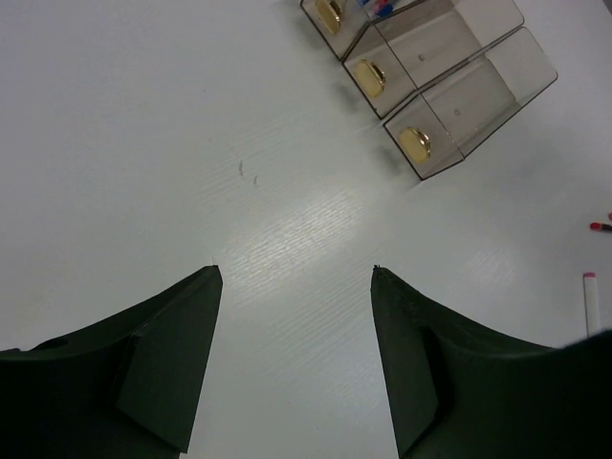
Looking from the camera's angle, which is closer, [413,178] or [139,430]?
[139,430]

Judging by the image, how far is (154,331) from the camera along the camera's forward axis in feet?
0.290

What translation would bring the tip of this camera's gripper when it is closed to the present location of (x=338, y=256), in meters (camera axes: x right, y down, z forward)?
(0.035, 0.007, 0.213)

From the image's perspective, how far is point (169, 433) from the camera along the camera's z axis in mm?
98

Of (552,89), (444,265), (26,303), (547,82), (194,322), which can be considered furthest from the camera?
(552,89)

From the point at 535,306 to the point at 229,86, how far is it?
1.385ft

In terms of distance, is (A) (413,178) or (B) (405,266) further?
(A) (413,178)

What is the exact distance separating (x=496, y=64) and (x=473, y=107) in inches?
3.40

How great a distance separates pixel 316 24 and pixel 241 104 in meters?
0.137

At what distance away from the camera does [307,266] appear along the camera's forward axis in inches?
13.71

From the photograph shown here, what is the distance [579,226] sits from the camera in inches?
19.75

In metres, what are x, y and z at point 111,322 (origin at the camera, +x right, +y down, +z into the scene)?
(-0.048, 0.022, 0.090)

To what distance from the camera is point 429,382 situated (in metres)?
0.078

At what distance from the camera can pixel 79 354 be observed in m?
0.065

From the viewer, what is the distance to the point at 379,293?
134 millimetres

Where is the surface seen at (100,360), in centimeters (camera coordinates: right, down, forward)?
(-3.7, 2.3, 6.6)

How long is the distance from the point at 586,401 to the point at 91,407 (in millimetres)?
72

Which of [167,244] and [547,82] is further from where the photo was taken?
[547,82]

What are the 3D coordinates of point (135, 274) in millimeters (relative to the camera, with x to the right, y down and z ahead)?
(-138, 36, 295)

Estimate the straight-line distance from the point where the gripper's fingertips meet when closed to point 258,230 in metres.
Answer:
0.194

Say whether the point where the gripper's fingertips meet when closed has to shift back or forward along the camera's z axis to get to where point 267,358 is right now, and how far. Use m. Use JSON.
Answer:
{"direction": "forward", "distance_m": 0.168}

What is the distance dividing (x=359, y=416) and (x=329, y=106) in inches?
12.02

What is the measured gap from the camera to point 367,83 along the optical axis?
1.263ft

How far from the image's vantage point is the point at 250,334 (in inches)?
12.44

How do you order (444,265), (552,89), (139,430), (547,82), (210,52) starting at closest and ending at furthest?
(139,430)
(210,52)
(444,265)
(547,82)
(552,89)

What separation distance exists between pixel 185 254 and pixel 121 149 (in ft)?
0.337

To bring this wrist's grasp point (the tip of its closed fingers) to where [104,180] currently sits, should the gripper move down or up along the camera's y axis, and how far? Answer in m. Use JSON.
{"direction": "up", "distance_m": 0.059}
